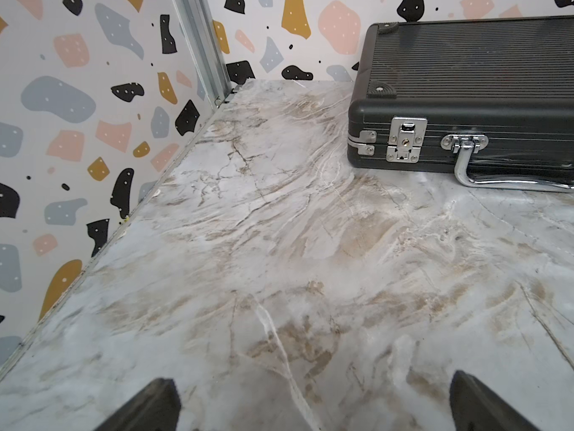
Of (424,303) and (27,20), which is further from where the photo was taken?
(27,20)

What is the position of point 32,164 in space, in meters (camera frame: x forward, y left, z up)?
(0.268, 0.215, 0.040)

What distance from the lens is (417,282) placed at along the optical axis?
19.1 centimetres

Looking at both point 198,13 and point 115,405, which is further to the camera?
point 198,13

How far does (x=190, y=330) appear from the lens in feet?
0.658

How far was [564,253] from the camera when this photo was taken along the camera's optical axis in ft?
0.602

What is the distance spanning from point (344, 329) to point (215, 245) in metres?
0.128

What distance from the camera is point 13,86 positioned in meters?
0.255

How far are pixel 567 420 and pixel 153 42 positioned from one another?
0.494m

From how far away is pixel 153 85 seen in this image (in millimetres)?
379

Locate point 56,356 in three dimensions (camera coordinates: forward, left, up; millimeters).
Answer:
(208, 158, -91)

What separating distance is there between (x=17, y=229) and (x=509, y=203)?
408 mm

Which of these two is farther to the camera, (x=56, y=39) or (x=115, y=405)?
(x=56, y=39)

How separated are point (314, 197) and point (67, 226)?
0.776 feet

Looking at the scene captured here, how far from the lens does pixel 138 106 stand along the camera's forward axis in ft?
1.187

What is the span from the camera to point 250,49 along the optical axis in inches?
17.48

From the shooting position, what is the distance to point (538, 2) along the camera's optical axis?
12.11 inches

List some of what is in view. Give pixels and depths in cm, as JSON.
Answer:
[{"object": "black briefcase", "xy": [527, 76], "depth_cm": 22.6}]
